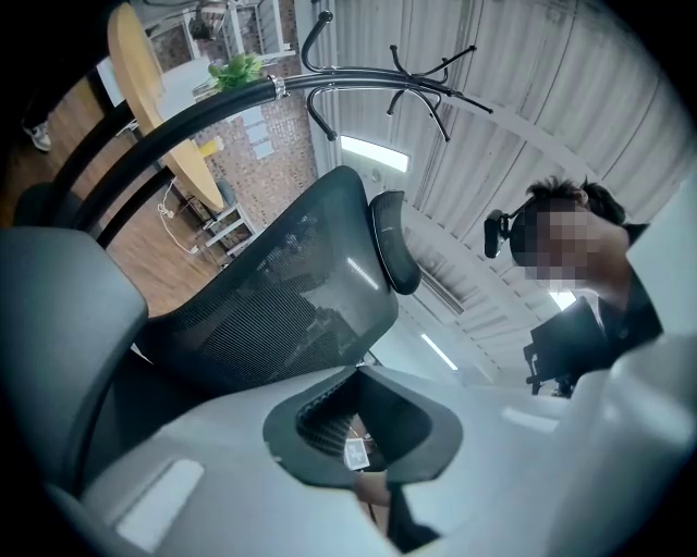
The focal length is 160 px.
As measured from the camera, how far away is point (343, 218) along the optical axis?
0.33 metres

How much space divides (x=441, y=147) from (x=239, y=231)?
3.22m

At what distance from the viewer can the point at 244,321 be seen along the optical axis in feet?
0.73

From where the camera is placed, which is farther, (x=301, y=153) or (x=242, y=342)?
(x=301, y=153)

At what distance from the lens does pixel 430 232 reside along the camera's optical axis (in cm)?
221.6

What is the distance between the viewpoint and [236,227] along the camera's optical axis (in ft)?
7.87

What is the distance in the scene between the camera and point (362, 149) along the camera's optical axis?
1671 millimetres

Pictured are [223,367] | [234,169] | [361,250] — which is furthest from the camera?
[234,169]

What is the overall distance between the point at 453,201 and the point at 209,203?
2.29 meters

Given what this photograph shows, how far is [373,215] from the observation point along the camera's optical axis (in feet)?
1.22

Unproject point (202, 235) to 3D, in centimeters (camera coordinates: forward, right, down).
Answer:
(182.7, -216.3, -65.5)

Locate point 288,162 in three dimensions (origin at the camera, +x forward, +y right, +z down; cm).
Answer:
(224.6, -105.7, -194.5)

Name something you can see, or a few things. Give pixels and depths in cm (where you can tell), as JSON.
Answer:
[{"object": "mesh backrest", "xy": [277, 293]}, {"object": "headrest", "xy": [393, 242], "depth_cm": 47.0}]

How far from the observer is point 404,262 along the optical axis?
1.716ft

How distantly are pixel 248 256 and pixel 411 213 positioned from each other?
101.38 inches

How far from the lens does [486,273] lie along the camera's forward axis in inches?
72.73

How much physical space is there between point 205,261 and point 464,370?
523.1 cm

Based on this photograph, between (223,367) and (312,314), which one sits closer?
(223,367)
